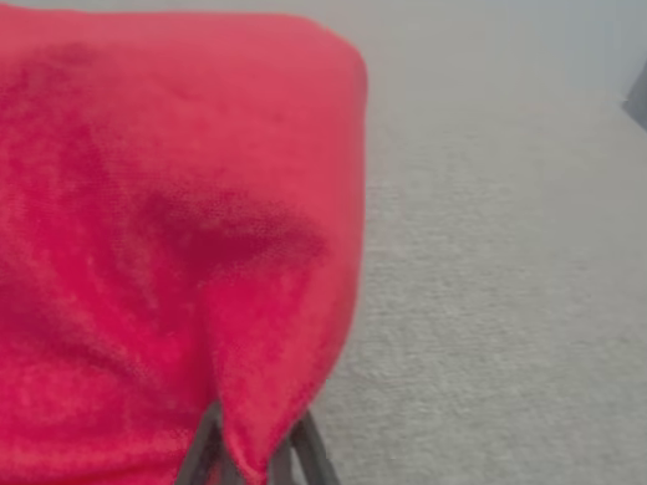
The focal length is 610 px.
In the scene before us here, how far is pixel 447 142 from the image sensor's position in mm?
263

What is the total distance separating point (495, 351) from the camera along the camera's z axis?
18.0 cm

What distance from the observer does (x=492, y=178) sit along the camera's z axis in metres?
0.249

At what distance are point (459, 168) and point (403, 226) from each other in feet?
0.164

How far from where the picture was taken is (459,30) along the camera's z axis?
36.9 cm

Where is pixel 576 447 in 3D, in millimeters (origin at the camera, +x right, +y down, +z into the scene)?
(65, 53, 161)

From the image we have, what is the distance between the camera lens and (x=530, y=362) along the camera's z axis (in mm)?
179

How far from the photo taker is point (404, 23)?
1.178ft

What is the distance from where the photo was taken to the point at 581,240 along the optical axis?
9.06 inches

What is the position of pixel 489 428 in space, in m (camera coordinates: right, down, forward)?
(0.042, 0.047, 0.158)

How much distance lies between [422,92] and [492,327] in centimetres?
13.9

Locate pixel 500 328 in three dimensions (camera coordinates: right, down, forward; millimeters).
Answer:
(51, 26, 187)

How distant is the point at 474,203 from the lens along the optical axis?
0.766 feet

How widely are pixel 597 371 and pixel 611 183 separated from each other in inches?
4.37

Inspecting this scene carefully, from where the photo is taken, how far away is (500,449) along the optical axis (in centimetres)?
15.4
